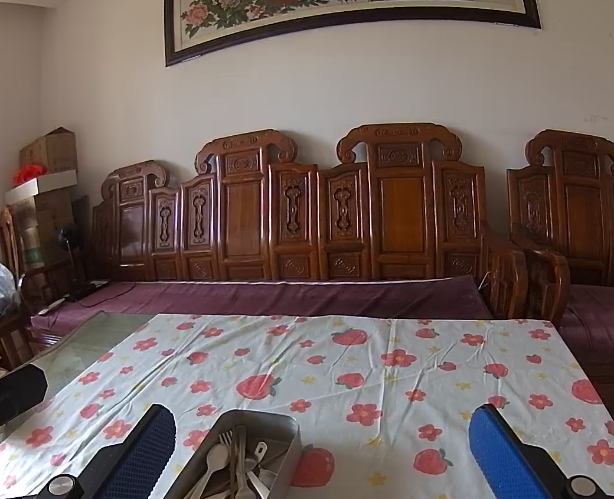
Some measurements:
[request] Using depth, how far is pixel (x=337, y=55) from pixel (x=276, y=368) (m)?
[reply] 1.36m
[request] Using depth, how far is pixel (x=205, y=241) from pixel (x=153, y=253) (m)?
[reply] 0.34m
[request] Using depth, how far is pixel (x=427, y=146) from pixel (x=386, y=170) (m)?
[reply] 0.20m
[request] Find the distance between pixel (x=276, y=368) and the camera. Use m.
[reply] 0.68m
